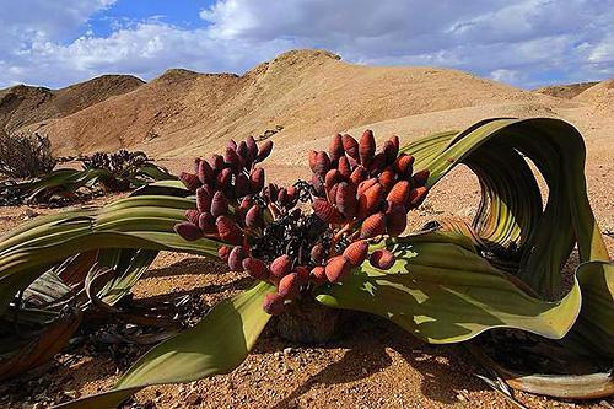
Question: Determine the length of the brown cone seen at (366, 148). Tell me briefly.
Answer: Maybe 0.2 feet.

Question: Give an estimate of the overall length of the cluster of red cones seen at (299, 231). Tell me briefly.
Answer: Somewhere around 1.3 feet.

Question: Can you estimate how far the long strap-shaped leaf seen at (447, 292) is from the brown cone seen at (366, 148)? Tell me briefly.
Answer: approx 0.9 feet

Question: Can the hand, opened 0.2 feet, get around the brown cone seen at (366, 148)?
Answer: Yes

